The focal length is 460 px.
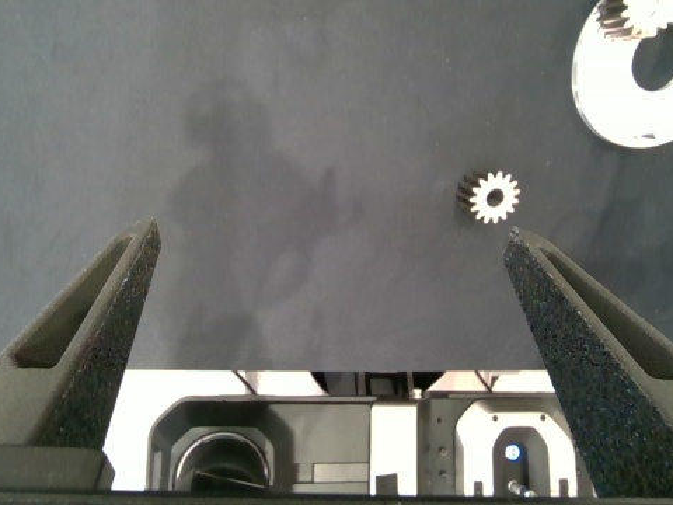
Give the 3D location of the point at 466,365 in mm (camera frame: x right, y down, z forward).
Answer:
(124, 109, 451)

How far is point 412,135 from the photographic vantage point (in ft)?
1.20

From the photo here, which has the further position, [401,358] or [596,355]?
[401,358]

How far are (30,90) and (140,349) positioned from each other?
0.729 ft

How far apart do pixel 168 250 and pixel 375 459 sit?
1.021 feet

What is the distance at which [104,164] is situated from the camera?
1.079ft

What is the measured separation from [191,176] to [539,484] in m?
0.51

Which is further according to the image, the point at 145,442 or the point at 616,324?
the point at 145,442

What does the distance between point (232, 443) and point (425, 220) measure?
0.884ft

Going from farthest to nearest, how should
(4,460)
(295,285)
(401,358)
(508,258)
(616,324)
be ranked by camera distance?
(401,358)
(295,285)
(508,258)
(616,324)
(4,460)

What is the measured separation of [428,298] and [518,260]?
0.985ft

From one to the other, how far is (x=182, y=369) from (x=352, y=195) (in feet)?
0.71

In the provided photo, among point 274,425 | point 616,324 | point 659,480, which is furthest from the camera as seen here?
point 274,425

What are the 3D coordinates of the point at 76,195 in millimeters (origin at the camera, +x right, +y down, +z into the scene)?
(-200, -44, 332)

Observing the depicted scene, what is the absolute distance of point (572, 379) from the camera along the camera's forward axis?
0.322 feet

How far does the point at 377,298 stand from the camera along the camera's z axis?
40.9 cm

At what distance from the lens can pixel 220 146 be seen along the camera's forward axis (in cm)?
34.2

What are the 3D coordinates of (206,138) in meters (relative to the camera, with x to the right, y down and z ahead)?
(-0.099, -0.087, 0.338)

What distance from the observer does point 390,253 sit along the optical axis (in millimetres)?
397

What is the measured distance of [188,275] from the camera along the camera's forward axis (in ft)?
1.22

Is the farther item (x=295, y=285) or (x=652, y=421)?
(x=295, y=285)

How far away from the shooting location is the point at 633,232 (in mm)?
435

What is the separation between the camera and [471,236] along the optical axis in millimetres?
406
